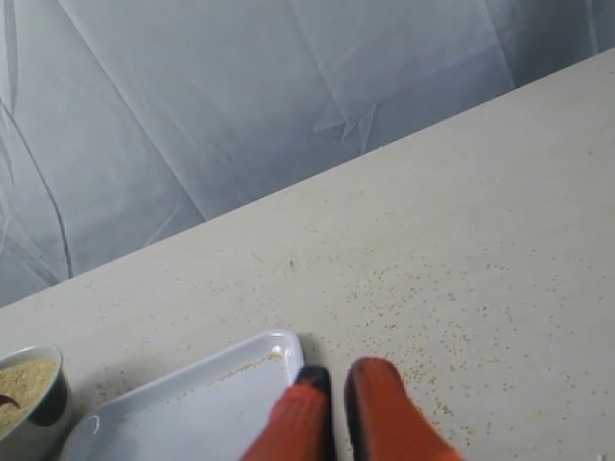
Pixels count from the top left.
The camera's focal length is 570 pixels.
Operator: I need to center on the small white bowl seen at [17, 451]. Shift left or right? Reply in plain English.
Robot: To center on the small white bowl seen at [17, 451], the arm must translate left.
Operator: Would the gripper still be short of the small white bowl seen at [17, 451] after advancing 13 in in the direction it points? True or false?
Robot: false
